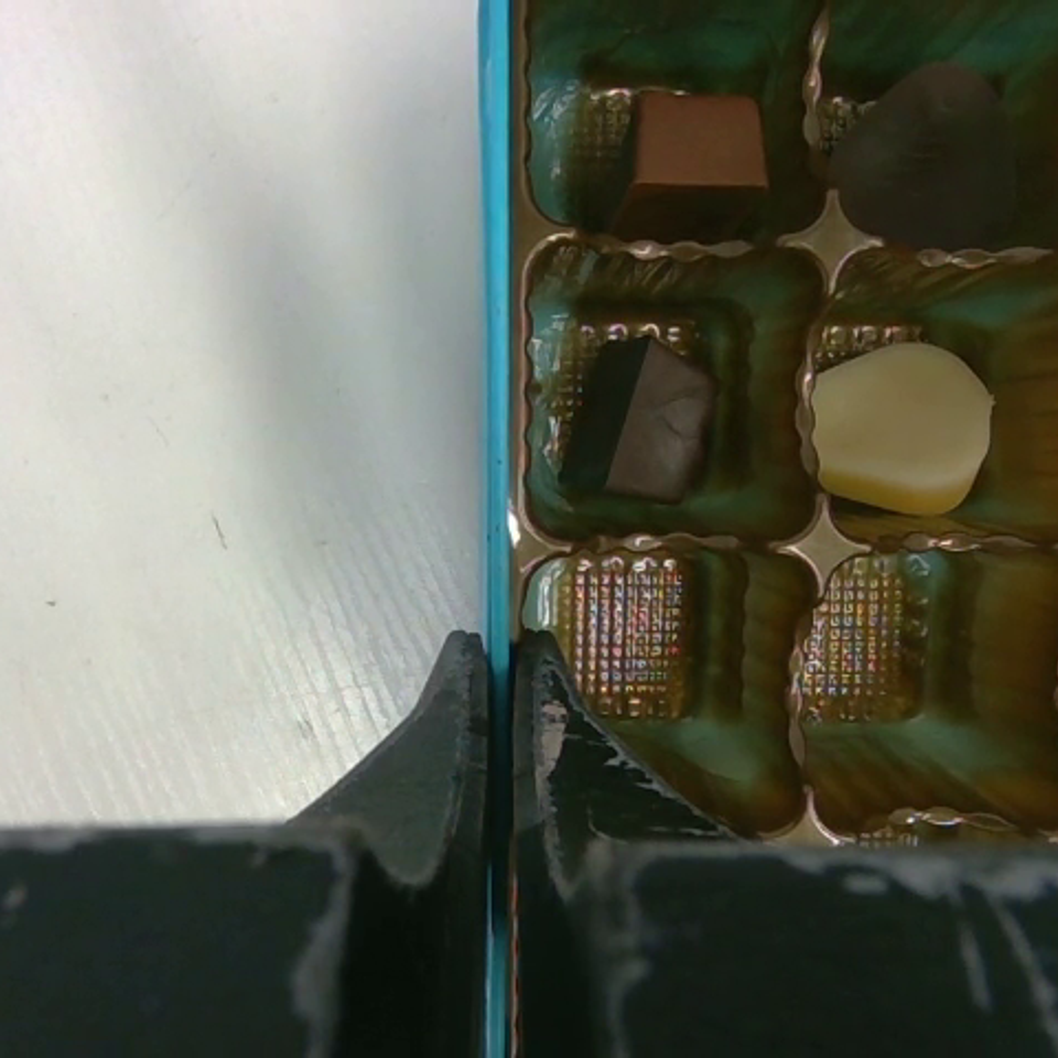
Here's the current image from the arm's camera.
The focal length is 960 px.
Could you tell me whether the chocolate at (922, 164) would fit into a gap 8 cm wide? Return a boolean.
true
